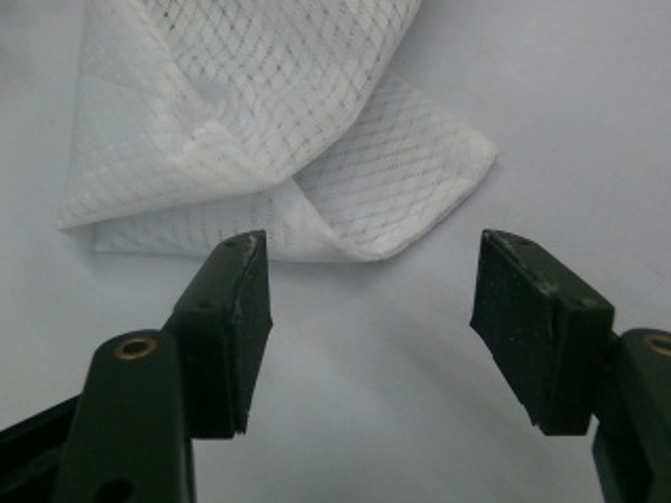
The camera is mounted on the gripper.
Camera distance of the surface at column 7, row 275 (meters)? Around 0.177 m.
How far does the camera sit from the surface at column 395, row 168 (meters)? Approximately 0.174 m.
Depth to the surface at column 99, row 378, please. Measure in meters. Somewhere near 0.063 m.
